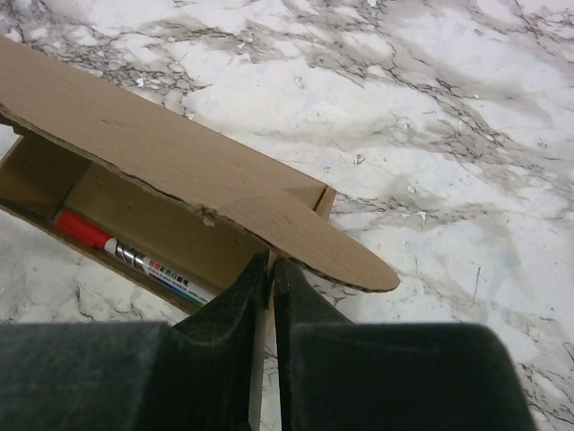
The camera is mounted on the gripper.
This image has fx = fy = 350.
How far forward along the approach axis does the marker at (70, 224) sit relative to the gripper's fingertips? About 4.2 centimeters.
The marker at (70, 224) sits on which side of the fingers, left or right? For the marker at (70, 224), it's left.
